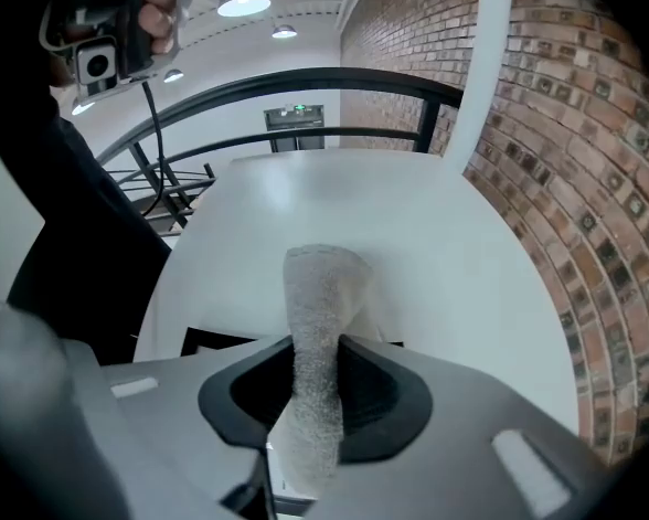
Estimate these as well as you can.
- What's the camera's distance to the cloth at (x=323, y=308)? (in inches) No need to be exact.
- 4 in
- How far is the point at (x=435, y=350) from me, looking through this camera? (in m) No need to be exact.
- 0.13 m
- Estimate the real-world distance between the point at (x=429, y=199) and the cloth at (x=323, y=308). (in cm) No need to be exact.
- 27 cm
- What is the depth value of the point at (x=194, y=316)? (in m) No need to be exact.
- 0.15 m
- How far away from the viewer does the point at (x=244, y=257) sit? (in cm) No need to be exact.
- 19 cm
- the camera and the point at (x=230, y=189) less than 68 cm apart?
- Yep
